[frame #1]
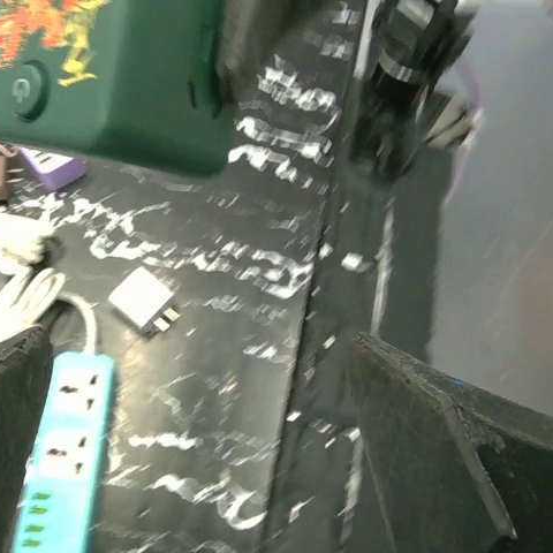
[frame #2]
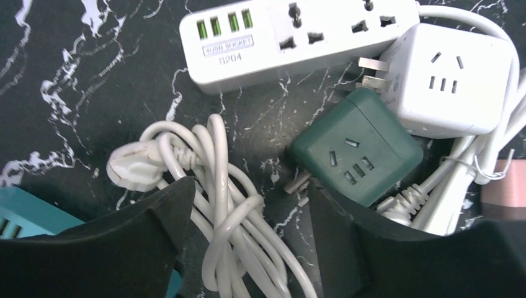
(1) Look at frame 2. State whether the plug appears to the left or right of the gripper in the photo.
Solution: Right.
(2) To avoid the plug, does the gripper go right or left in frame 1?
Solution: Right.
